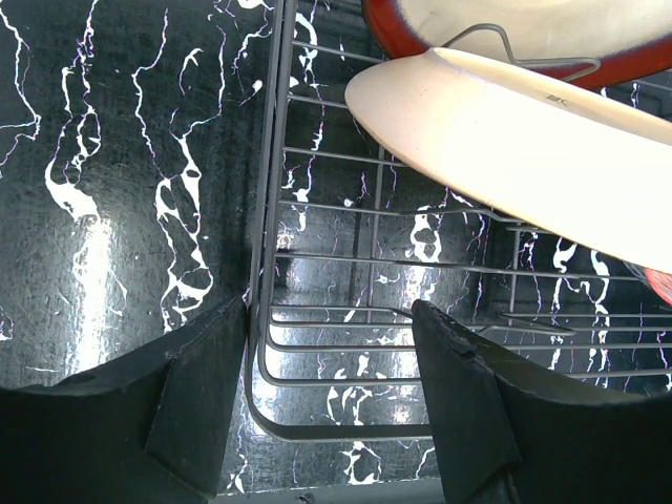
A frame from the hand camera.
What's the fingertip-to-target distance if the target is the plate at (626, 34) (inches)? Return JSON.
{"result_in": 9.2}
